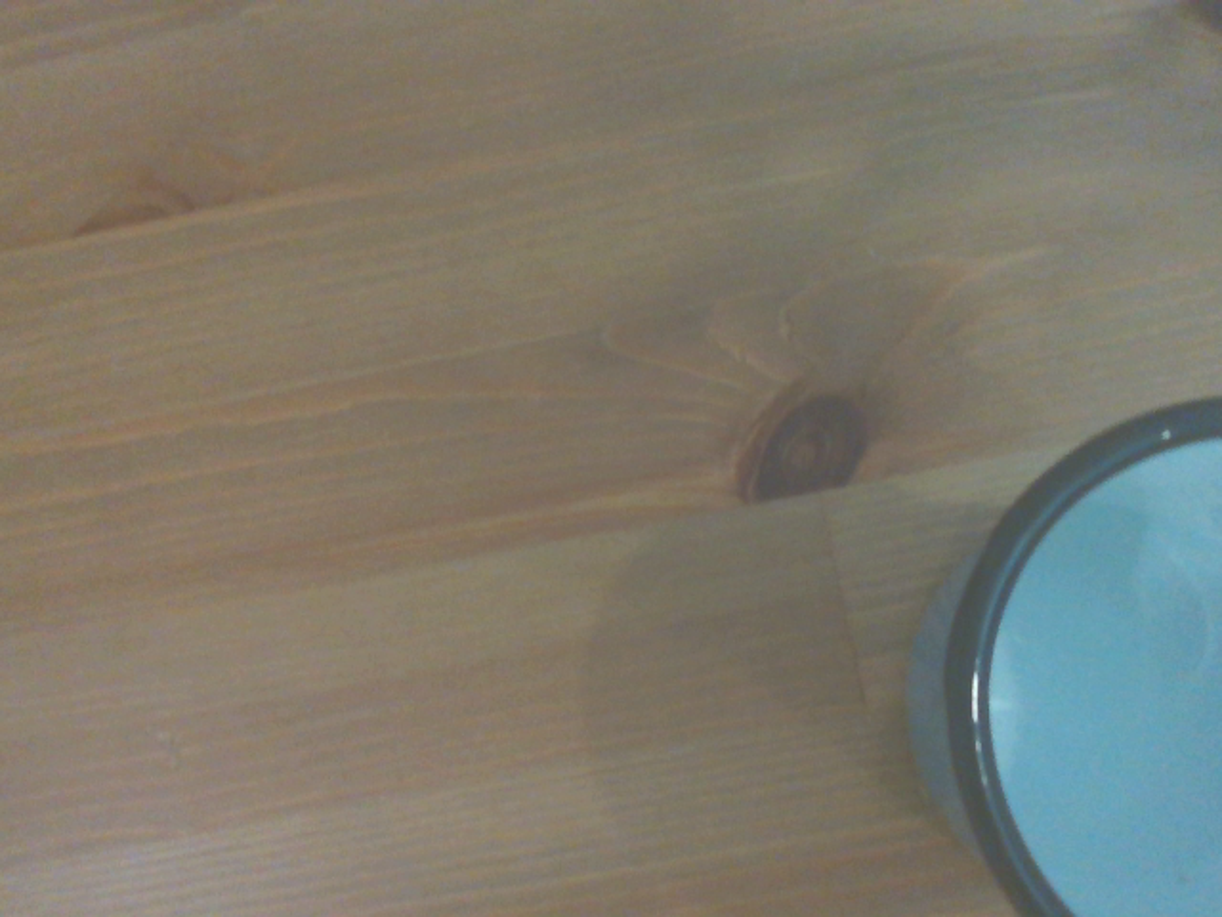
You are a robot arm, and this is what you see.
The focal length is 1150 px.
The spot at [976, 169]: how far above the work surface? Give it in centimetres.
0
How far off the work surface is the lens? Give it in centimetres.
25
